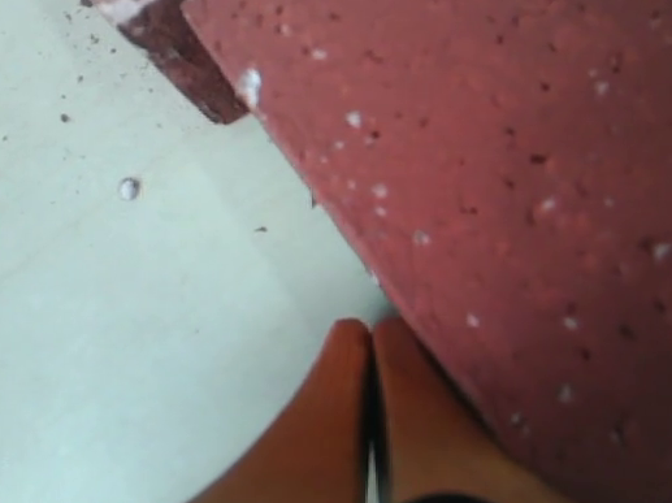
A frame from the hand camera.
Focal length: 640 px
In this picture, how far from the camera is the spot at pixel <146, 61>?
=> about 15.6cm
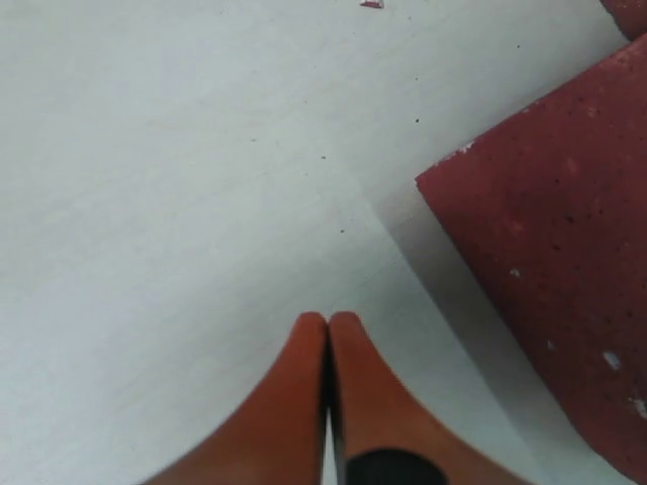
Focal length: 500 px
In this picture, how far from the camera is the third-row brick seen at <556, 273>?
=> about 13.7cm
